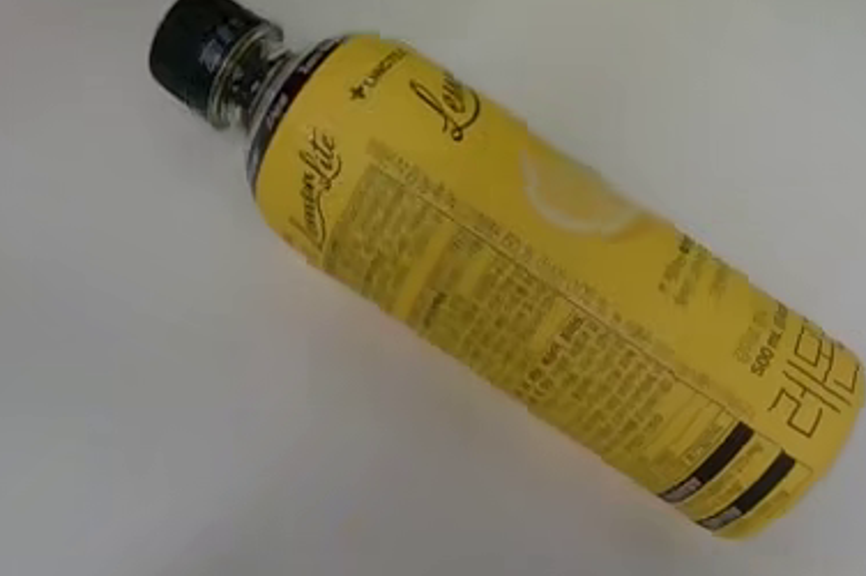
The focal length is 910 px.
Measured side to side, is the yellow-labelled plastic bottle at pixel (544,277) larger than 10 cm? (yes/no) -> no
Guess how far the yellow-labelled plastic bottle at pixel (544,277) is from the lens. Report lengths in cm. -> The estimated depth of the yellow-labelled plastic bottle at pixel (544,277) from the camera is 22.1 cm.
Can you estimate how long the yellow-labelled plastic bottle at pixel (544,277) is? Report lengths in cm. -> Judging from the image, the yellow-labelled plastic bottle at pixel (544,277) is about 20.7 cm long.
